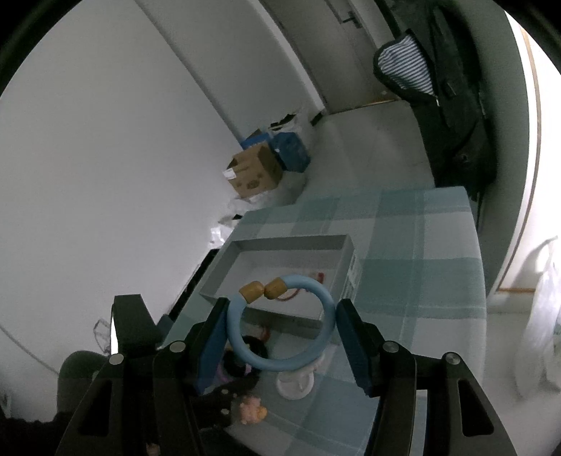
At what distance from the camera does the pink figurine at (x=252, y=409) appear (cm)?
About 16.3cm.
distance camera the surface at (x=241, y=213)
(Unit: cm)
About 131.3cm.
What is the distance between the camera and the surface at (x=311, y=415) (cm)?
About 14.9cm.
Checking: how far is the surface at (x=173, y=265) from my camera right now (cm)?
About 106.1cm.
